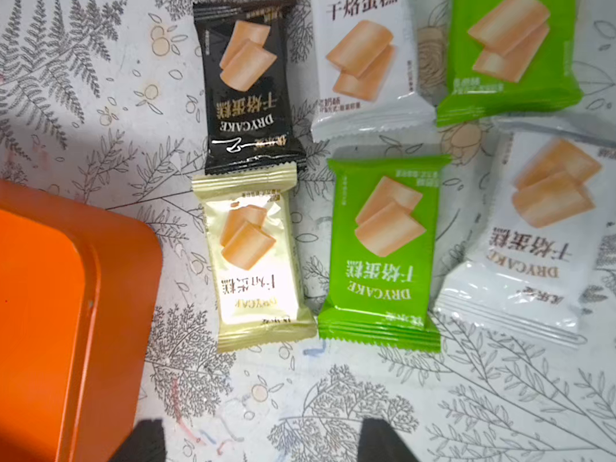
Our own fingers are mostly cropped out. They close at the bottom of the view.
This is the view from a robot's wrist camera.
**Question:** What horizontal-and-vertical displacement aligns the gripper with the black packet at (249, 116)?
**Answer:** 0 in left and 2 in up

**Question:** The glossy cream packet at (245, 200): does the gripper go up or down in its camera picture to point straight at it?
**Answer:** up

